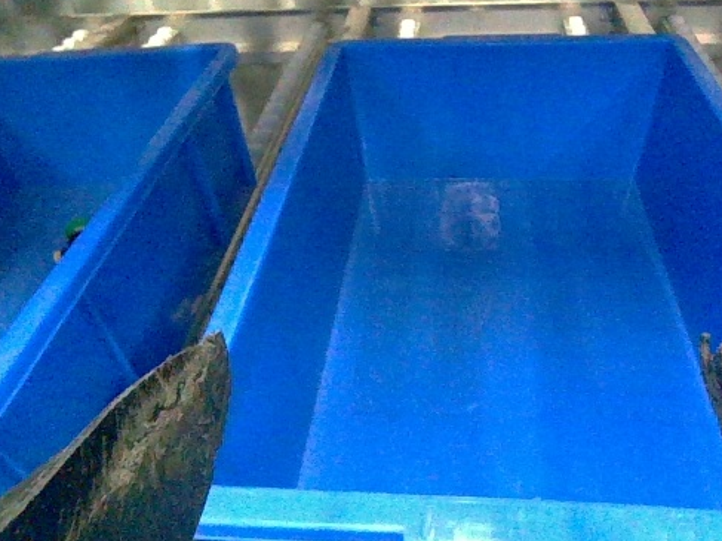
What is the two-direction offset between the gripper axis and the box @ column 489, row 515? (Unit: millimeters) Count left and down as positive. -21, 144
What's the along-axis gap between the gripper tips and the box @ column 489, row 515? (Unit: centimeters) 7
